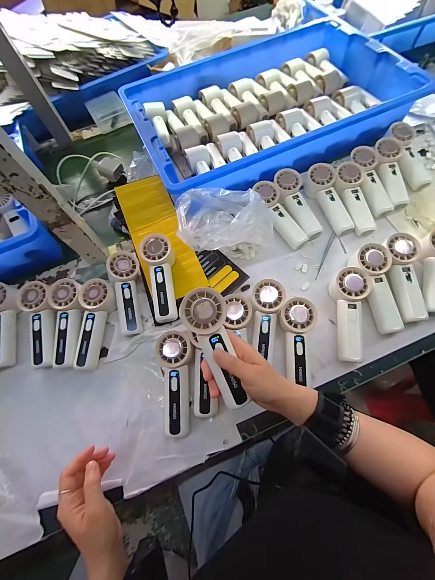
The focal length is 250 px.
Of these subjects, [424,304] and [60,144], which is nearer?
[424,304]

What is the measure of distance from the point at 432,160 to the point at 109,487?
3.027 ft

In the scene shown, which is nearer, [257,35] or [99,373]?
[99,373]

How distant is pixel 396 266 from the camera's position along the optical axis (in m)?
0.45

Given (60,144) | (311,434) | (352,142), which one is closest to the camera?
(311,434)

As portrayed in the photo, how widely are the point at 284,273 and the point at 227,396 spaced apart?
273 millimetres

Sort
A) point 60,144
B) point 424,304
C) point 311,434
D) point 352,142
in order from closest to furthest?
point 311,434
point 424,304
point 352,142
point 60,144

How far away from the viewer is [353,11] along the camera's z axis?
800 mm

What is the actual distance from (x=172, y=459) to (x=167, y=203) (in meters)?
0.48

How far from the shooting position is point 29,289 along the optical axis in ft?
1.60

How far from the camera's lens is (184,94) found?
73.4 cm

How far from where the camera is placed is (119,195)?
1.863ft

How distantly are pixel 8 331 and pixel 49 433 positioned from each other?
21.0 centimetres

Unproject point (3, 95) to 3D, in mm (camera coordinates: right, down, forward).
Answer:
(-639, -583, 756)

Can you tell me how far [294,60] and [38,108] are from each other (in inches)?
29.05

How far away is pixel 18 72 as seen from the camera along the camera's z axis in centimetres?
61.0

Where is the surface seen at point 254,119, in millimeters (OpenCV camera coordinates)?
(102, -466, 683)

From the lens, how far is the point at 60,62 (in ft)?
2.40

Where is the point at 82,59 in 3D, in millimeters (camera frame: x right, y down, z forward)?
(-402, -686, 747)

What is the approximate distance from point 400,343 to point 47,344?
62.5 cm

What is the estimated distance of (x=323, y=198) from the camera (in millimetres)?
532

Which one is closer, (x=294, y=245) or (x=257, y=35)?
(x=294, y=245)

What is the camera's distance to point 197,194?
1.566 ft
